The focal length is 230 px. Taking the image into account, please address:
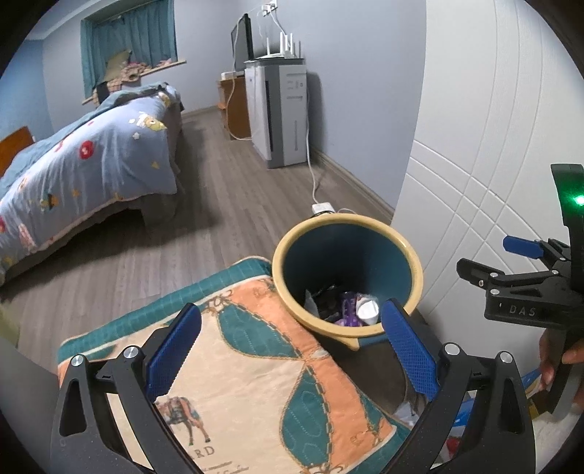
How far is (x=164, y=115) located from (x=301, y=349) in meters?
1.222

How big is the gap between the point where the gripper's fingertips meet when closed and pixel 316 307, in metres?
0.340

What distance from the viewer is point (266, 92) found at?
88.7 centimetres

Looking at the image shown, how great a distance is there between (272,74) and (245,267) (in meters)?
0.927

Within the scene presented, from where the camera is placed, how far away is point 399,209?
0.551 m

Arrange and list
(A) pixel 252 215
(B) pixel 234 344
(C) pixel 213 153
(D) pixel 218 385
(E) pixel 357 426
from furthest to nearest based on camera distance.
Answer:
1. (C) pixel 213 153
2. (A) pixel 252 215
3. (B) pixel 234 344
4. (D) pixel 218 385
5. (E) pixel 357 426

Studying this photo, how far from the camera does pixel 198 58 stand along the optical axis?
6.767ft

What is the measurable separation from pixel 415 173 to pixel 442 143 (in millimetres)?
113

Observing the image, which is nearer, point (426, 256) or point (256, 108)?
point (426, 256)

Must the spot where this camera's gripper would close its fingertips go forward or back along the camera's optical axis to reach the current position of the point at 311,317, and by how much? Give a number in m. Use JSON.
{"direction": "forward", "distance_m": 0.166}

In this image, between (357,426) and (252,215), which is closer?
(357,426)

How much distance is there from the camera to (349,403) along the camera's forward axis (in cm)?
22.5

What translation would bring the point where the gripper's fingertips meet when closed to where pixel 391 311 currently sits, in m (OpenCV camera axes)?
(0.048, 0.000, -0.031)

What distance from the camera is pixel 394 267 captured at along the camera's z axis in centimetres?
42.1

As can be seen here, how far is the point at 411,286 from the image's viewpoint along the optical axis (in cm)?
33.8

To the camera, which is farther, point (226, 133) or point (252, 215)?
point (226, 133)

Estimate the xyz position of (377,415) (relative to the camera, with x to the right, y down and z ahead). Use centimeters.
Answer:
(10.9, 22.7, 21.0)

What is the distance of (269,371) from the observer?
26.4cm

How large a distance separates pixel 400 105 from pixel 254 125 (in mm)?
863

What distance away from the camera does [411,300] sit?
304 mm

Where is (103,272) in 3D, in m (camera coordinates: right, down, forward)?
(-0.781, 0.129, 0.675)

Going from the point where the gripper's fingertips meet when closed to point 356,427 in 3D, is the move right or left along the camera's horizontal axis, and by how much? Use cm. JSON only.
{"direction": "right", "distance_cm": 7.9}

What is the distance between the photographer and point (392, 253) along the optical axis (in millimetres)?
417

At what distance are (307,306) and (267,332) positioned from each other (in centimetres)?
16.4

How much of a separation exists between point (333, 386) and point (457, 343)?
0.403 metres

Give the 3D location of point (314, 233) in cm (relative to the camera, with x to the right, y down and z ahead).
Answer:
(4.4, -1.4, 44.7)

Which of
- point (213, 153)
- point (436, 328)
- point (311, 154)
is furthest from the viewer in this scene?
point (213, 153)
